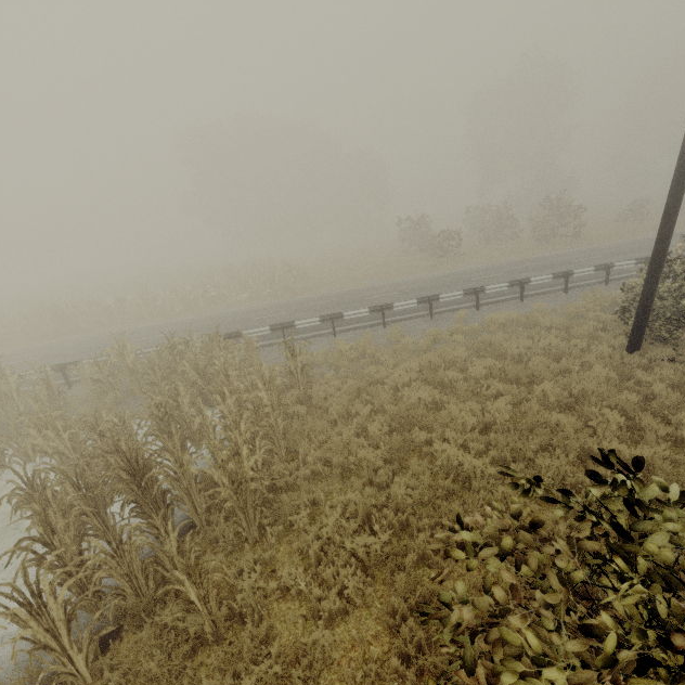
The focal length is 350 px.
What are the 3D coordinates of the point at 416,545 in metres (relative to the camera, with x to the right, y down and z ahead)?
(1.06, 2.92, 4.97)

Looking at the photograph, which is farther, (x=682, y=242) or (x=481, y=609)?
(x=682, y=242)

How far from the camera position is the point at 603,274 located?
16.2 metres

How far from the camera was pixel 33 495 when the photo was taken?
580 cm

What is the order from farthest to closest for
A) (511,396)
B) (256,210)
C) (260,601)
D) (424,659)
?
(256,210) → (511,396) → (260,601) → (424,659)

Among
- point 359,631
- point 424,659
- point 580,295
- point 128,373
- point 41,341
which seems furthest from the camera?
point 41,341

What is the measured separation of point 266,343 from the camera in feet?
46.1

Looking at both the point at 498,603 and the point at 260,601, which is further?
the point at 260,601

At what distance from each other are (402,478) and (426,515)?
0.67 metres

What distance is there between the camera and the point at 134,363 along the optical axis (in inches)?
423

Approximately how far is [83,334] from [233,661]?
2188 centimetres

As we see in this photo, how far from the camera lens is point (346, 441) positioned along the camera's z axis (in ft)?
22.5

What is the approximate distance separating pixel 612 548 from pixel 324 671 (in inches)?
146

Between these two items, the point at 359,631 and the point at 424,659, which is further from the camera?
the point at 359,631

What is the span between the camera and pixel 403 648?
12.8 feet

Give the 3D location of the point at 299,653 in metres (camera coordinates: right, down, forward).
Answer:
(-0.50, 3.61, 4.01)

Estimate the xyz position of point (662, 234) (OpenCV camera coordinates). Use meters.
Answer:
(7.21, -2.42, 7.84)

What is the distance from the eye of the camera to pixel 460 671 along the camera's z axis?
7.67 ft

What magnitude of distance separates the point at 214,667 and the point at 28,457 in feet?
27.0

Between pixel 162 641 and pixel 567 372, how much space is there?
32.7 ft
